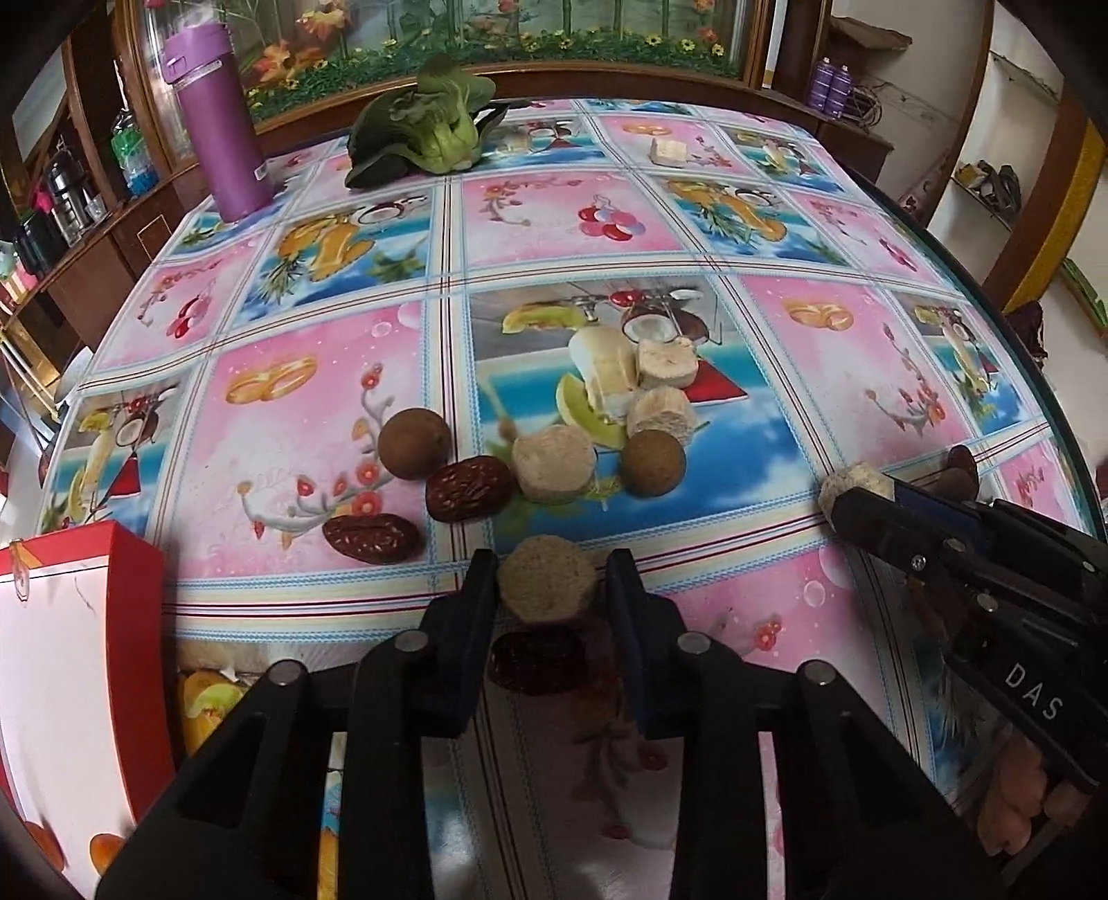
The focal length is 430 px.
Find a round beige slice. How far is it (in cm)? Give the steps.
Pixel: (548, 582)
Endpoints: (512, 552), (581, 612)
Span in the image = sqrt((581 - 512)^2 + (612 - 552)^2) = 91 px
Actual span ≈ 2.5 cm
Distance = focal length * actual span / span in the image = 430 * 2.5 / 91 = 11.8 cm
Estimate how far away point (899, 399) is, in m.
0.167
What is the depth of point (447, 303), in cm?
18.9
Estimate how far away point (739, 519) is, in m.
0.135
